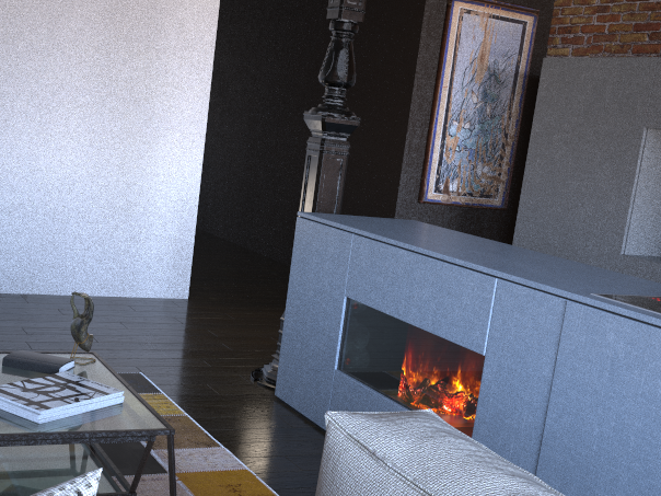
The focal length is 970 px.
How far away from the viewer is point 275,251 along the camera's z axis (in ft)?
28.3

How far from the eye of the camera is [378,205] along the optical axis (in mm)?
7188

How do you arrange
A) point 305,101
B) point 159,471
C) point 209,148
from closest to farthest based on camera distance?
point 159,471 < point 305,101 < point 209,148

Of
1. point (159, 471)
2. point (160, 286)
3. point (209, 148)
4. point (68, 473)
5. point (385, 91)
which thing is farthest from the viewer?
point (209, 148)

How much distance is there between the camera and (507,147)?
23.9ft

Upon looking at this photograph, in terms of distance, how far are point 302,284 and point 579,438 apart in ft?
5.54

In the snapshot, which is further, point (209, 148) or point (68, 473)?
point (209, 148)

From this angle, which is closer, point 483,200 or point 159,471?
point 159,471

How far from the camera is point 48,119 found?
18.7 feet

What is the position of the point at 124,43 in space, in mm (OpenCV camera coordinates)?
(-1243, -1231, 5842)

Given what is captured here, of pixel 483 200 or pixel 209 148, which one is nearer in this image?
pixel 483 200

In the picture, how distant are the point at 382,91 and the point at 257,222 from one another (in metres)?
2.23

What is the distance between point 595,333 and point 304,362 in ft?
5.42

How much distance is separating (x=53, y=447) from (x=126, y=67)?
3.55m

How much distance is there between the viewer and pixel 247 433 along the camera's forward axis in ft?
12.4

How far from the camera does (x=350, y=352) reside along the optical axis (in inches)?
149

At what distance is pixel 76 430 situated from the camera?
2.33 meters

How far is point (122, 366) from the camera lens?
4478mm

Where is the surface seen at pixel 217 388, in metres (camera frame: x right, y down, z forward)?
(-0.51, 0.63, 4.33)

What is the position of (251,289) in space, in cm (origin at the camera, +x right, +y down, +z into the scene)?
(-57, 30, 698)

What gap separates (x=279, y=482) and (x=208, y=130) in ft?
23.7

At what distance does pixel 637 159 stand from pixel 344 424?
13.6 feet

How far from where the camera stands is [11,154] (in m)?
5.62
